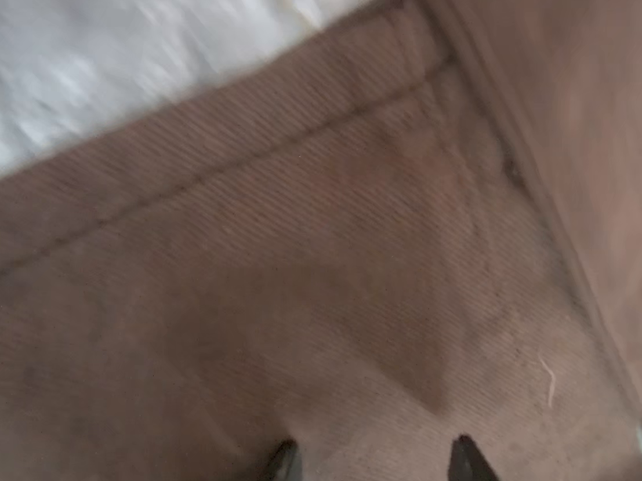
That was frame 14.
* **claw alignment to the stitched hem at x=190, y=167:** 3 centimeters left, then 7 centimeters up
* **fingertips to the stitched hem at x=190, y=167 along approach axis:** 1 centimeter
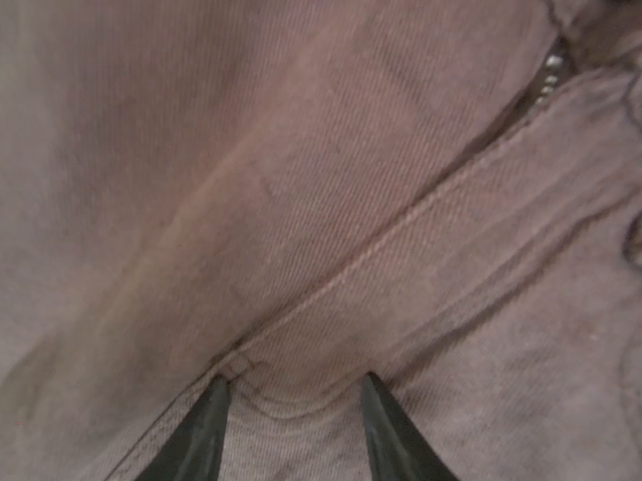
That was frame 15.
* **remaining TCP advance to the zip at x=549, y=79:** 2 centimeters
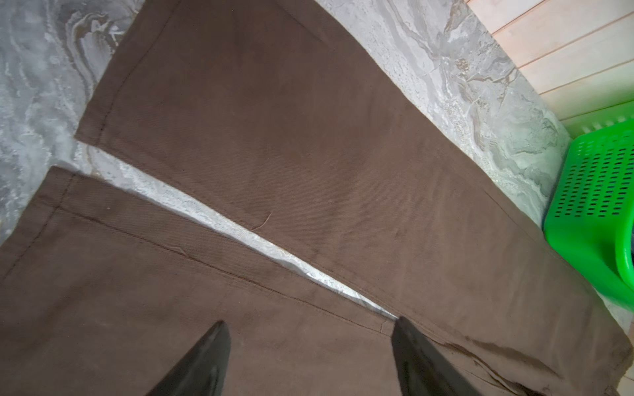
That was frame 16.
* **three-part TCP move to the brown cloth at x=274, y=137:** 3 centimeters left, then 4 centimeters up, then 16 centimeters forward
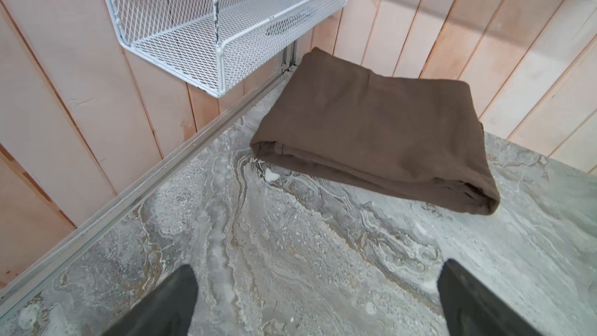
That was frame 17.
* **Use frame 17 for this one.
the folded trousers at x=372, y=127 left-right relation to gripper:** Right
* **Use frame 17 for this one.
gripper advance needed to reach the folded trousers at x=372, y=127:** 30 centimeters
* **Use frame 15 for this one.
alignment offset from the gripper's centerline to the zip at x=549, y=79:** 7 centimeters right, then 9 centimeters up
